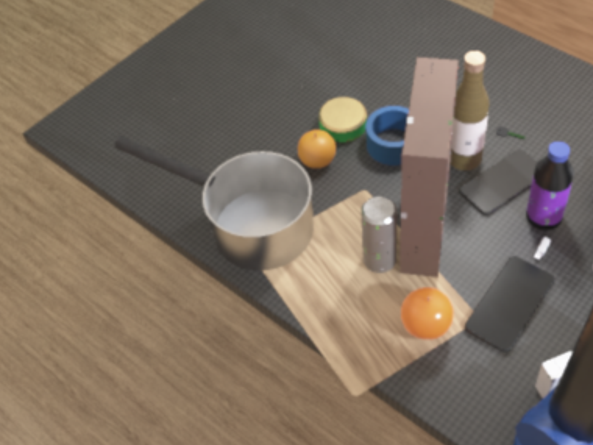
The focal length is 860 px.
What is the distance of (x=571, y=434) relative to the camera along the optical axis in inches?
40.22

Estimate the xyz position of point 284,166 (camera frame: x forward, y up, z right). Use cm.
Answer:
(140.4, 9.2, -1.9)

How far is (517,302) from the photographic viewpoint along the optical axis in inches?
50.79

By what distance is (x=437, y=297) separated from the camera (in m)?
1.24

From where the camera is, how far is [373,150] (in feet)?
4.85

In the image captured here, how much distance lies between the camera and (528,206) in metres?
1.37

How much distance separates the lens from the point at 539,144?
1484 mm

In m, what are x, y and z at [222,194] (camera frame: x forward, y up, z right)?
(1.425, 0.047, -0.121)

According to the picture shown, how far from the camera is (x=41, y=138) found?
1.59m

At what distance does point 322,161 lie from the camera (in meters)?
1.46

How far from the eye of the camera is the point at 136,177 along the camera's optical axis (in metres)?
1.51
